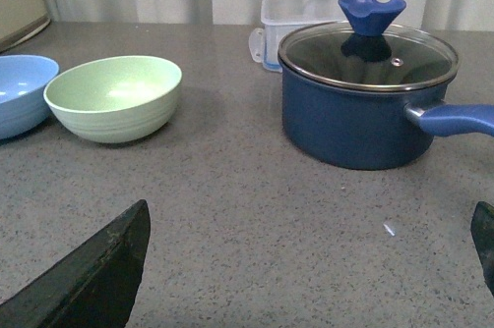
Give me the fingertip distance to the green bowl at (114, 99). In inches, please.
16.0 in

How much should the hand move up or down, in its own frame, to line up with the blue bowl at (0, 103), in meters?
0.096 m down

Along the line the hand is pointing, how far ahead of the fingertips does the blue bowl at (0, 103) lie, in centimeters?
24.7 cm

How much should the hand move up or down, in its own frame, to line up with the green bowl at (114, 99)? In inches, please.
5.3 in down

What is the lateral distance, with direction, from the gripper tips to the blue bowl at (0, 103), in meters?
0.262 m left

